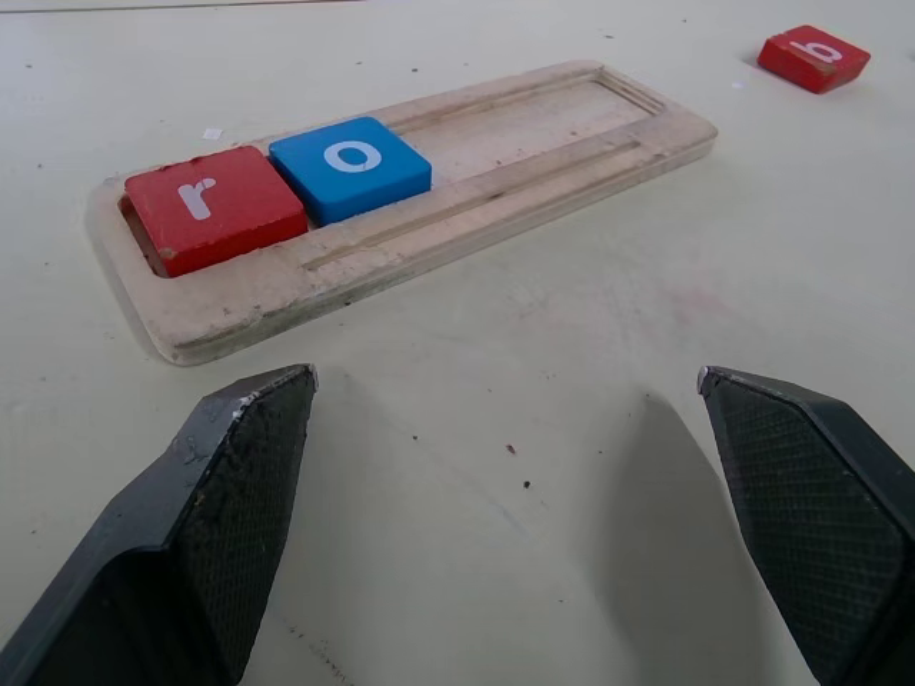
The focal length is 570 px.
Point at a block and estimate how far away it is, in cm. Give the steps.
Position in the image: (350, 167)
Opposite edges: (292, 186), (409, 147)
Span in the image = √((409 − 292)² + (186 − 147)²) = 123 px
Actual span ≈ 3.3 cm
Depth = focal length × actual span / span in the image = 570 × 3.3 / 123 = 15.3 cm
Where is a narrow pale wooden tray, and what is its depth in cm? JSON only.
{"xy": [525, 149], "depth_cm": 17.0}
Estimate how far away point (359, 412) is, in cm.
10.5
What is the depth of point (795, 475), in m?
0.074
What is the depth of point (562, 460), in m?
0.102
